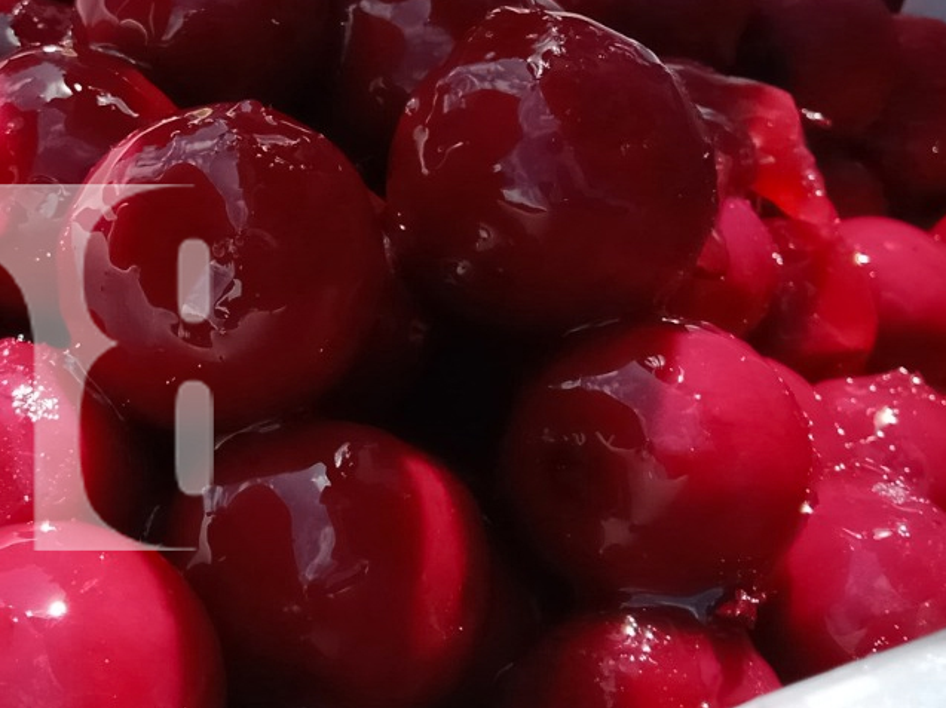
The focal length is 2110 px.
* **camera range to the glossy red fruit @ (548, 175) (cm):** 28.3
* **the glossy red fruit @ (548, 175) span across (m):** 0.045
